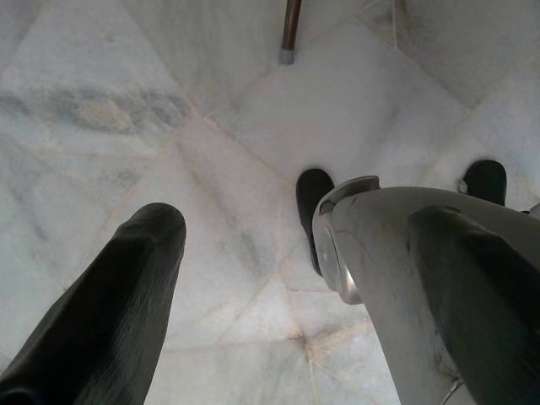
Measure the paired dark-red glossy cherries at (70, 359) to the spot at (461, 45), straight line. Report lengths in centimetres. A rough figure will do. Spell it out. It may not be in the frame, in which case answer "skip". skip
Find the depth of the spot at (15, 149). Report lengths in centimetres. A rough figure will do. Spell it out. fifty-eight centimetres
i need the depth for the floor at (126, 101)
Report lengths in centimetres. A rough figure will do. Spell it out. It may not be in the frame, in which case answer "skip". fifty-six centimetres
